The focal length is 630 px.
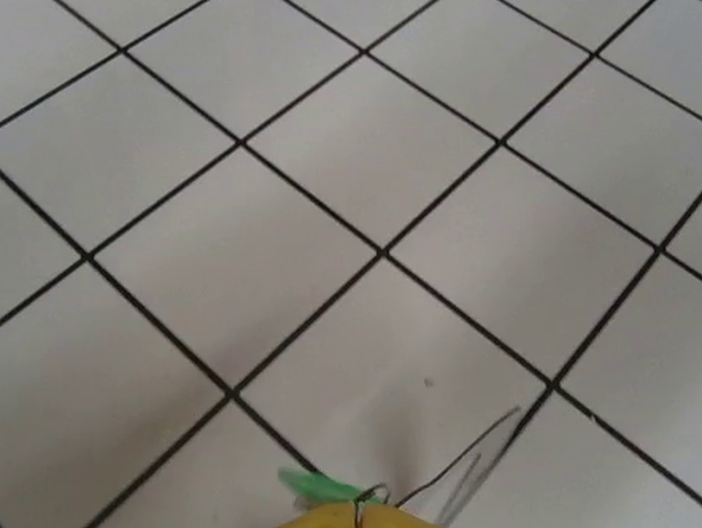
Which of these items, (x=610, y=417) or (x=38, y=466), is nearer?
(x=38, y=466)

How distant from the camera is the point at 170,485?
0.244m

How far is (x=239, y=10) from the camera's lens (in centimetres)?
39.5

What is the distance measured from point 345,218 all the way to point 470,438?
12.3 centimetres

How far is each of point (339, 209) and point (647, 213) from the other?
16.1 centimetres

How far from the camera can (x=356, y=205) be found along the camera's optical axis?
322mm

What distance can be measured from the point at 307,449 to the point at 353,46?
9.59 inches

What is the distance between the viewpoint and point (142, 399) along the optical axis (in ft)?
0.859

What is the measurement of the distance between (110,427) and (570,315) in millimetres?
212

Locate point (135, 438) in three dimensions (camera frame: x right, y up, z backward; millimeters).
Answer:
(-89, -72, -253)

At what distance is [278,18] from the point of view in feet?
1.291

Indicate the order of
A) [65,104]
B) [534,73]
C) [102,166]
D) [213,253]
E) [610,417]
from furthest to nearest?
[534,73]
[65,104]
[102,166]
[213,253]
[610,417]

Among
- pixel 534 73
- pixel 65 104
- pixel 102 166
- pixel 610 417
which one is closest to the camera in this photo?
pixel 610 417

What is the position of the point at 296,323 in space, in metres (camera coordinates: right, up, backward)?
(-0.025, -0.027, -0.285)

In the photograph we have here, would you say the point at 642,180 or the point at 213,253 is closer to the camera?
the point at 213,253

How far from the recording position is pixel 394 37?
0.390 meters

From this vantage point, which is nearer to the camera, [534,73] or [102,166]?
[102,166]

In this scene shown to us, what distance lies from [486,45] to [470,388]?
0.223m

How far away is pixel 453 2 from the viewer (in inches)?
16.16

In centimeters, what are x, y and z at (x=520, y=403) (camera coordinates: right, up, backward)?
(7.4, -6.1, -27.1)

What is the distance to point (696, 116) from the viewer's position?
0.371 meters

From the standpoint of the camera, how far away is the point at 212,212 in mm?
315

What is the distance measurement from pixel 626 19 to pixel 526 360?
25.6 cm
